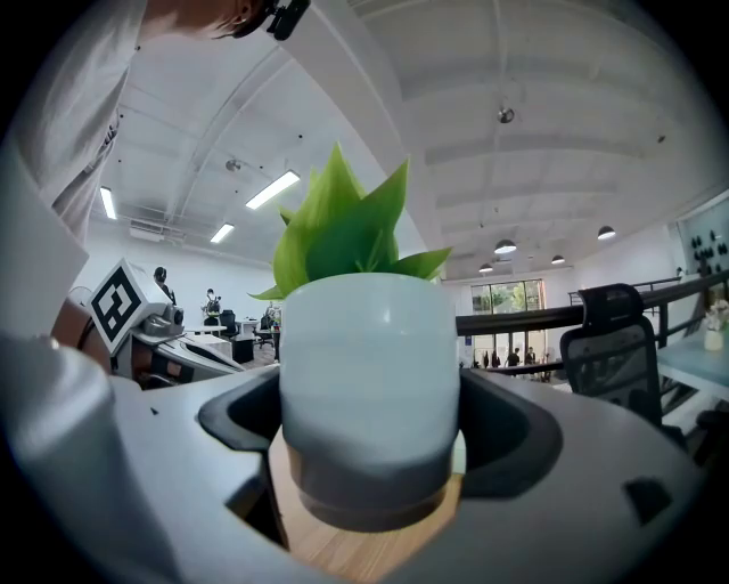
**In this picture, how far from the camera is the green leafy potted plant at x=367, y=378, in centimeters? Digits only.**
6.5

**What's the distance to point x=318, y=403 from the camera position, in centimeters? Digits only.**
6.6

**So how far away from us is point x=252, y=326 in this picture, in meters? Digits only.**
4.935

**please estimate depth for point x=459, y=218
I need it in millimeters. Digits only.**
4175

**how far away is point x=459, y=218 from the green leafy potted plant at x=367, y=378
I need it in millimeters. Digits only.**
5120

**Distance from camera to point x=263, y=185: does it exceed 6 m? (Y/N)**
N

